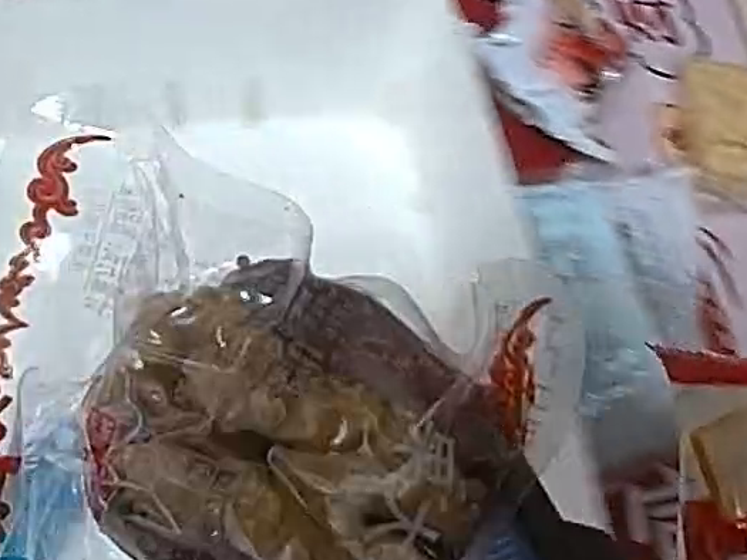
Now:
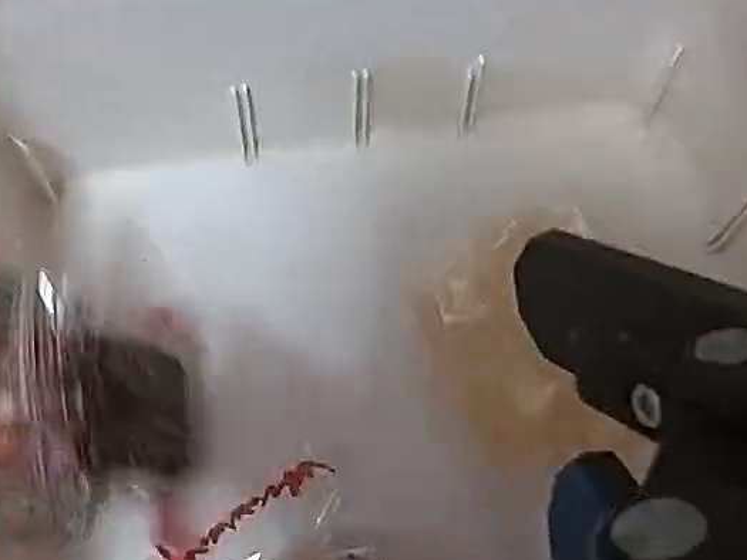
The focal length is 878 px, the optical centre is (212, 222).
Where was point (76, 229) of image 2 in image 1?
out of view
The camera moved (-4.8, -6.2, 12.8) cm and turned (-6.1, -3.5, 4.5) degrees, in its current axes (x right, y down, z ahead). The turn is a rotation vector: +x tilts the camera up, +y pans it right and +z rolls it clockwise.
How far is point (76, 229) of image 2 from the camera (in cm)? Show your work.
Same point in image 1: out of view, so can't triangulate
Estimated depth ≈ 28.8 cm
